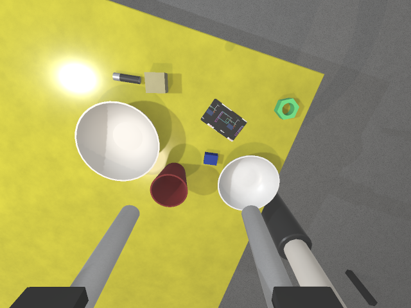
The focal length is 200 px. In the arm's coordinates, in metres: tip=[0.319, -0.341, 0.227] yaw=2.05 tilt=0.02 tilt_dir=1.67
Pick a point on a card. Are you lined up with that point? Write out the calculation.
Card: pixel (223, 120)
Going straight down, the gripper lands at: (197, 128)
Gap right in the picture ≈ 0.056 m
Gap up in the picture ≈ 0.018 m
Picture right, in the arm's axes = (cos(yaw), sin(yaw)) = (cos(2.05), sin(2.05)) = (-0.461, 0.887)
Picture up, in the arm's axes = (-sin(yaw), cos(yaw)) = (-0.887, -0.461)
Move = gap right × picture right + gap up × picture up = 0.056 × (-0.461, 0.887) + 0.018 × (-0.887, -0.461) = (-0.042, 0.041) m
Goal = tip + move = (0.319, -0.341) + (-0.042, 0.041) = (0.277, -0.300) m
Distance to move = √((-0.042)² + 0.041²) = 0.059 m
Lined up (within 0.02 m)? 0.059 ≥ 0.02, so no
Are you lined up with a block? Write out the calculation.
Block: pixel (210, 158)
Going straight down, the gripper lands at: (197, 128)
Gap right in the picture ≈ 0.029 m
Gap up in the picture ≈ -0.063 m
Picture right, in the arm's axes = (cos(yaw), sin(yaw)) = (cos(2.05), sin(2.05)) = (-0.461, 0.887)
Picture up, in the arm's axes = (-sin(yaw), cos(yaw)) = (-0.887, -0.461)
Move = gap right × picture right + gap up × picture up = 0.029 × (-0.461, 0.887) + (-0.063) × (-0.887, -0.461) = (0.043, 0.055) m
Goal = tip + move = (0.319, -0.341) + (0.043, 0.055) = (0.362, -0.286) m
Distance to move = √(0.043² + 0.055²) = 0.070 m
Lined up (within 0.02 m)? 0.070 ≥ 0.02, so no
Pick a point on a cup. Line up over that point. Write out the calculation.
Cup: pixel (170, 186)
Going straight down, the gripper lands at: (197, 128)
Gap right in the picture ≈ -0.061 m
Gap up in the picture ≈ -0.127 m
Picture right, in the arm's axes = (cos(yaw), sin(yaw)) = (cos(2.05), sin(2.05)) = (-0.461, 0.887)
Picture up, in the arm's axes = (-sin(yaw), cos(yaw)) = (-0.887, -0.461)
Move = gap right × picture right + gap up × picture up = -0.061 × (-0.461, 0.887) + (-0.127) × (-0.887, -0.461) = (0.141, 0.004) m
Goal = tip + move = (0.319, -0.341) + (0.141, 0.004) = (0.460, -0.337) m
Distance to move = √(0.141² + 0.004²) = 0.141 m
Lined up before moving (within 0.02 m)? 0.141 ≥ 0.02, so no
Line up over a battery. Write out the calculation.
Battery: pixel (126, 78)
Going straight down, the gripper lands at: (197, 128)
Gap right in the picture ≈ -0.134 m
Gap up in the picture ≈ 0.099 m
Picture right, in the arm's axes = (cos(yaw), sin(yaw)) = (cos(2.05), sin(2.05)) = (-0.461, 0.887)
Picture up, in the arm's axes = (-sin(yaw), cos(yaw)) = (-0.887, -0.461)
Move = gap right × picture right + gap up × picture up = -0.134 × (-0.461, 0.887) + 0.099 × (-0.887, -0.461) = (-0.026, -0.164) m
Goal = tip + move = (0.319, -0.341) + (-0.026, -0.164) = (0.293, -0.505) m
Distance to move = √((-0.026)² + (-0.164)²) = 0.166 m
Lined up before moving (within 0.02 m)? 0.166 ≥ 0.02, so no
